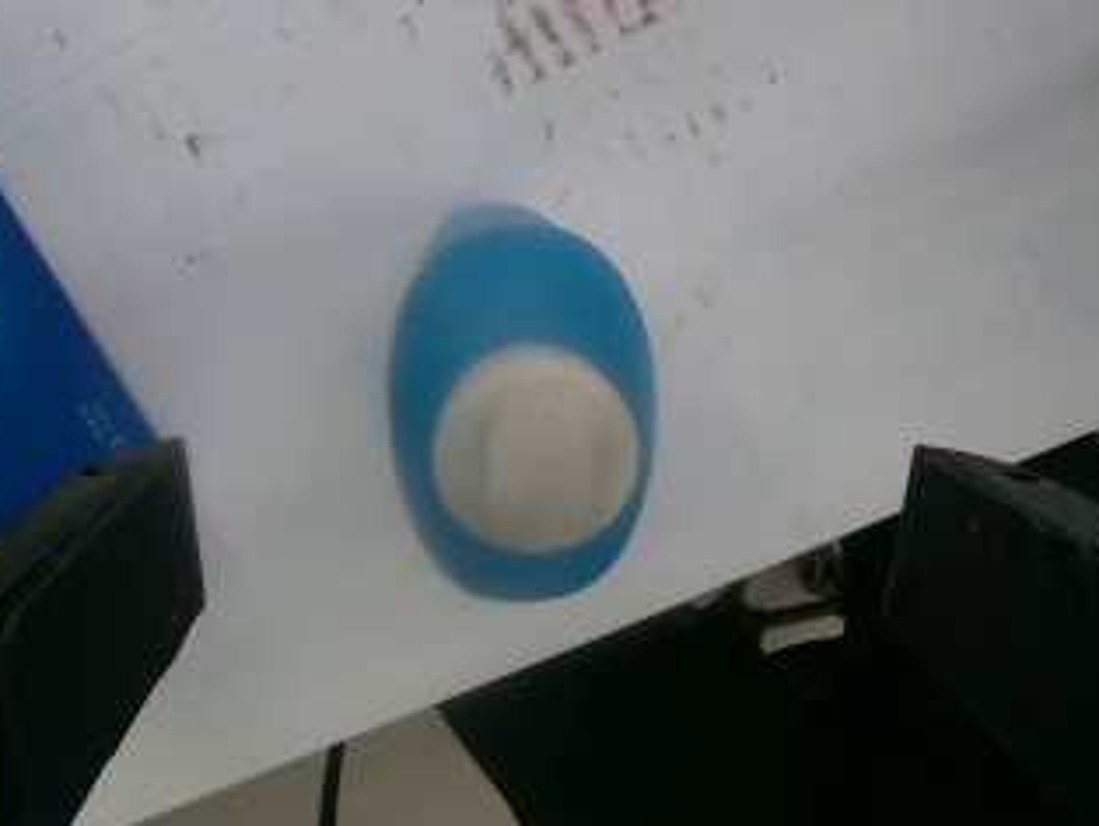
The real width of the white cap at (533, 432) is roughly 3.1 cm.
